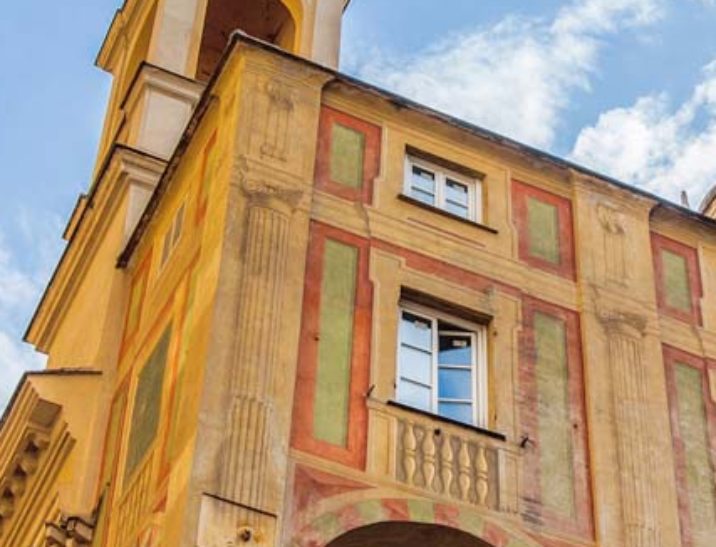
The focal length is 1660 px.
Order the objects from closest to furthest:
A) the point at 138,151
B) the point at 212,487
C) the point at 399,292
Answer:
the point at 212,487, the point at 399,292, the point at 138,151

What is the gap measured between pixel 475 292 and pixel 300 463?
10.9 feet

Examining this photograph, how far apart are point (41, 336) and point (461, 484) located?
30.8ft

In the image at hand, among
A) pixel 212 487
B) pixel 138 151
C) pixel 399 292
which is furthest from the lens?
pixel 138 151

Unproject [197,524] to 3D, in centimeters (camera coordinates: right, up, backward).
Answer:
(-134, -208, -1368)

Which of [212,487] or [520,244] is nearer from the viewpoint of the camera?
[212,487]

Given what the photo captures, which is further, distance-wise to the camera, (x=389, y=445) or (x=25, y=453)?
(x=25, y=453)

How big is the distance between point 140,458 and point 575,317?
4.84 metres

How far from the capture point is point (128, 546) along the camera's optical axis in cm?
1517

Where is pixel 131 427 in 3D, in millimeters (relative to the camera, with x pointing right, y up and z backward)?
(-2295, -1554, -16756)

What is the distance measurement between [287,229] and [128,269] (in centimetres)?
395

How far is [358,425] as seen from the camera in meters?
15.2

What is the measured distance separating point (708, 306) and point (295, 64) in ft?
17.5

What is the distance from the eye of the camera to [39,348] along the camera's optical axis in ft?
75.8

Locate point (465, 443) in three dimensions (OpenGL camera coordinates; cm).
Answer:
(101, -160, -1555)

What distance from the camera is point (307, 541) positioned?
14.2 metres

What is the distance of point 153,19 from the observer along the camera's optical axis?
23396 mm

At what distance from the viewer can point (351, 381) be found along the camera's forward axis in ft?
50.9

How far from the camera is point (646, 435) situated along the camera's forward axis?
16.6 meters

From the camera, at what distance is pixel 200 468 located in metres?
14.0

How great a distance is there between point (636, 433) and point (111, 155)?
26.4 feet

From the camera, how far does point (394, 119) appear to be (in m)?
18.3
